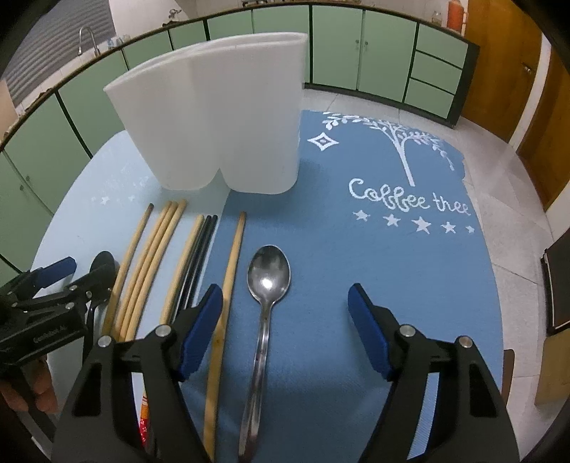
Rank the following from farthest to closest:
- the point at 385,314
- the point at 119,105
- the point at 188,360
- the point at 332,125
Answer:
the point at 332,125, the point at 119,105, the point at 385,314, the point at 188,360

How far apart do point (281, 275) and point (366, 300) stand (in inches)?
2.15

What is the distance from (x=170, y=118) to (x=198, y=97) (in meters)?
0.029

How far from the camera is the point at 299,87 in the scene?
0.106m

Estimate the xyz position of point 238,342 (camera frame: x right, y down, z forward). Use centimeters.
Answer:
(-3.0, 6.7, 12.0)

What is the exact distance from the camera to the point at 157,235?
160mm

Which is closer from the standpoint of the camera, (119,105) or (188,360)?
(188,360)

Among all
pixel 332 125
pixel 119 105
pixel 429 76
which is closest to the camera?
pixel 119 105

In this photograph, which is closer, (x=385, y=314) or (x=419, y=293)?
(x=385, y=314)

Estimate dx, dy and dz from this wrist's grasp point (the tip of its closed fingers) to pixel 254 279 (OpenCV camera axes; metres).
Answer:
(-0.021, -0.008, 0.004)

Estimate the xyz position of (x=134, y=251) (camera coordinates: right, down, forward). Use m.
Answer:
(-0.133, 0.017, 0.156)

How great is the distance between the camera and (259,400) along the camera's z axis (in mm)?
96

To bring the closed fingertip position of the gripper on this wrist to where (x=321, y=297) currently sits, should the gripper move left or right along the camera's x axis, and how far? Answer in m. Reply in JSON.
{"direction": "right", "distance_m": 0.021}

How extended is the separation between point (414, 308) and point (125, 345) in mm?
166

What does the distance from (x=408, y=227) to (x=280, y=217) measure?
105 millimetres

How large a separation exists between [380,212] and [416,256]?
0.048m

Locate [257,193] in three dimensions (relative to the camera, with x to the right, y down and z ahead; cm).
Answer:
(-2.5, -3.4, 18.4)

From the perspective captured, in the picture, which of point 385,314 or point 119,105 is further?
point 119,105

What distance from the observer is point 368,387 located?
10.0 centimetres

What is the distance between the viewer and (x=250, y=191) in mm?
184

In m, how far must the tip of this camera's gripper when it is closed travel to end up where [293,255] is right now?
0.030

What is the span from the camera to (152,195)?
191 millimetres

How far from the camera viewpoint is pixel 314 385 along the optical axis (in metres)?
0.104

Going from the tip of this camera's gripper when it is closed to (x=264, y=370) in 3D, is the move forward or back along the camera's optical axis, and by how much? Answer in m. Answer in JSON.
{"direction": "back", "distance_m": 0.020}

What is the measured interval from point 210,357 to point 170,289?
5.7 cm

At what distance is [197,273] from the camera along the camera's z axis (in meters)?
0.144

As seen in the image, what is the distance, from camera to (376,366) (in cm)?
6.9
